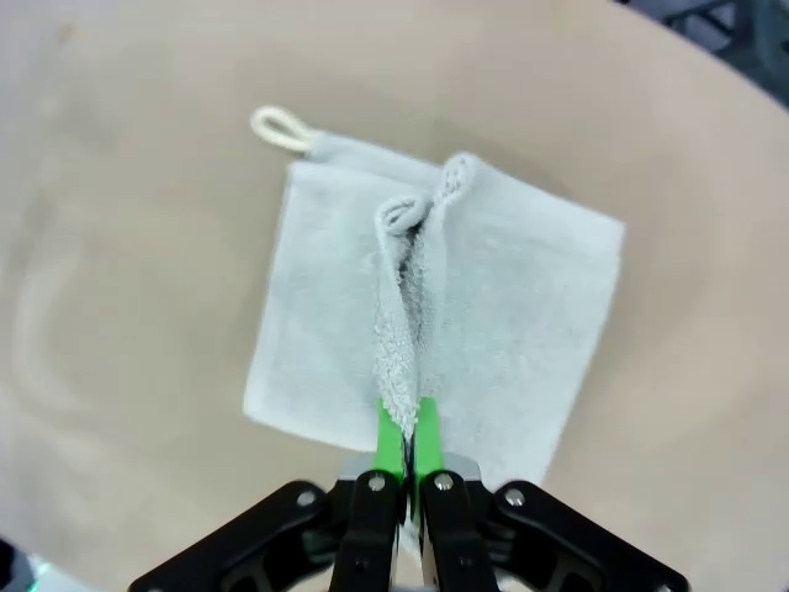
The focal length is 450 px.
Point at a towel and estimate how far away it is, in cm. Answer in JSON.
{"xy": [456, 284], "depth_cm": 23.0}
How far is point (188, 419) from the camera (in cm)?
27.1
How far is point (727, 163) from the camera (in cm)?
24.2
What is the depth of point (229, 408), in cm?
26.9
